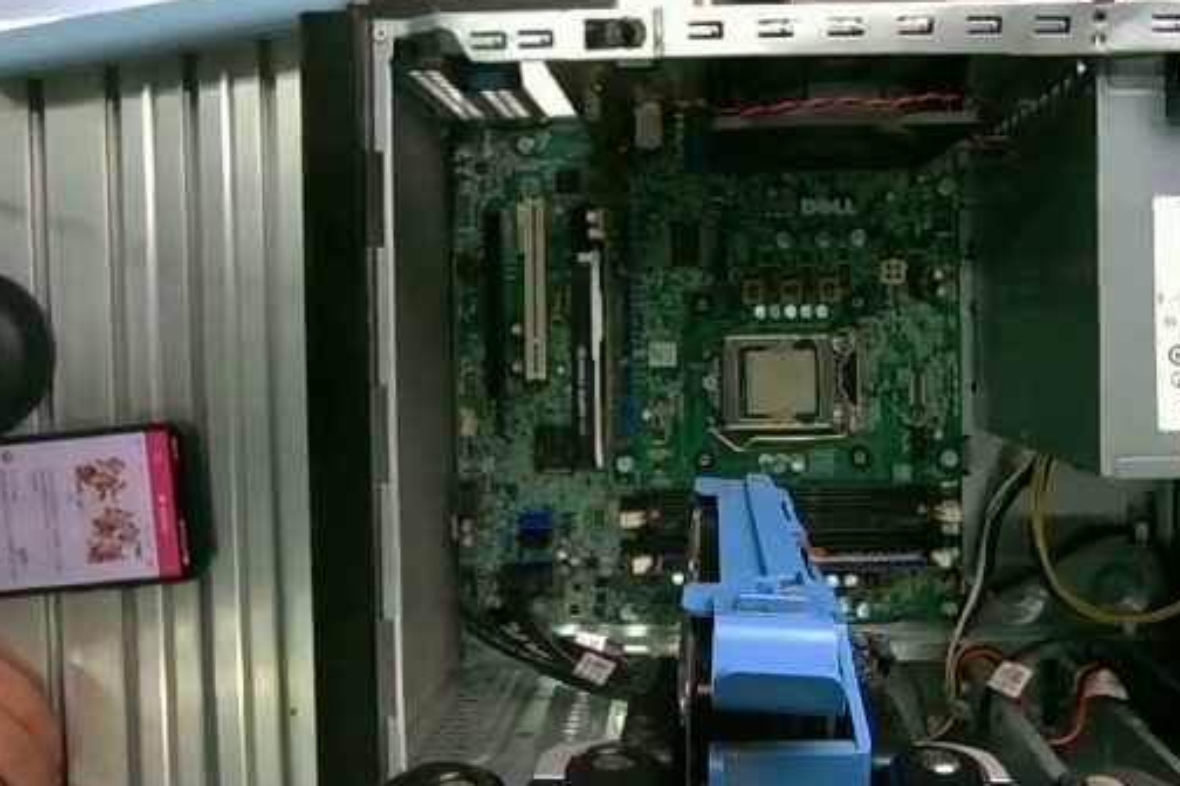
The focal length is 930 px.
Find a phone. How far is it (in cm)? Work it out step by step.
Pixel: (64, 511)
Edges: (68, 434), (80, 588)
Apparent size = √((80 - 68)² + (588 - 434)²) = 154 px
True size ≈ 7.7 cm
Depth = focal length · true size / apparent size = 930 · 7.7 / 154 = 46.5 cm
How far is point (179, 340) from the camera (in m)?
0.47
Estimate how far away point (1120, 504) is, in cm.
45.8
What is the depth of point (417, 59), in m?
0.31
